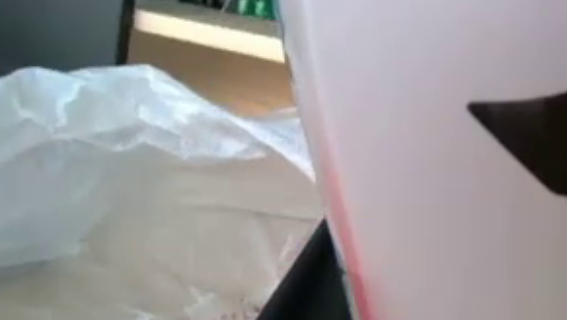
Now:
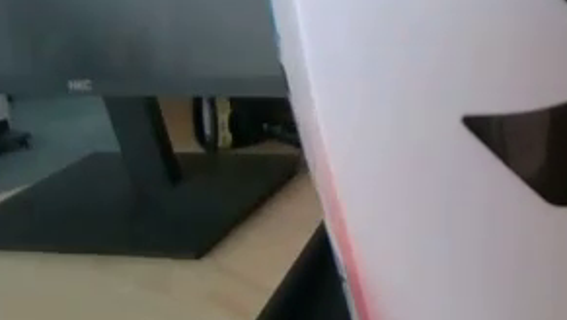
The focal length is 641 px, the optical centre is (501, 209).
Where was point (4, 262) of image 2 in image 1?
out of view
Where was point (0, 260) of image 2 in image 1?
out of view
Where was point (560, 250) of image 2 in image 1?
moved
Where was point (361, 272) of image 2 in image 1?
on the gripper
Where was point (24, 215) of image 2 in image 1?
out of view
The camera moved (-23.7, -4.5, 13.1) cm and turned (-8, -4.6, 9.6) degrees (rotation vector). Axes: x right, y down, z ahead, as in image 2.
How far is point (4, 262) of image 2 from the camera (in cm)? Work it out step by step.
Same point in image 1: out of view, so can't triangulate
Depth by eye ≈ 46.6 cm
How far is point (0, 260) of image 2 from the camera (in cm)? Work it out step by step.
Same point in image 1: out of view, so can't triangulate
Depth by eye ≈ 46.9 cm
